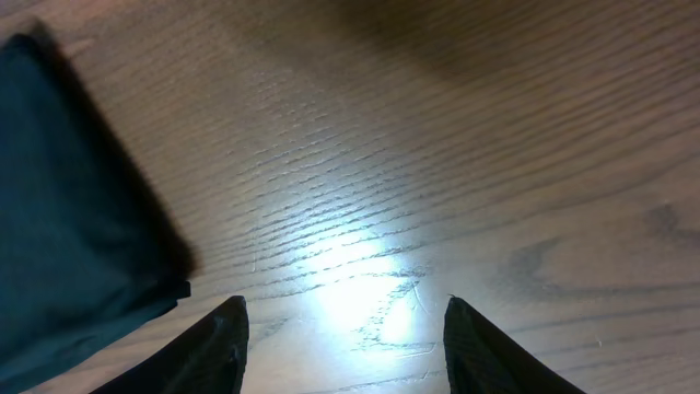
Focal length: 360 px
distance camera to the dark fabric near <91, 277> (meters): 0.195
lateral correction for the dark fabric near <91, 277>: left
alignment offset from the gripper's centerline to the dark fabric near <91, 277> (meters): left 0.142, down 0.051
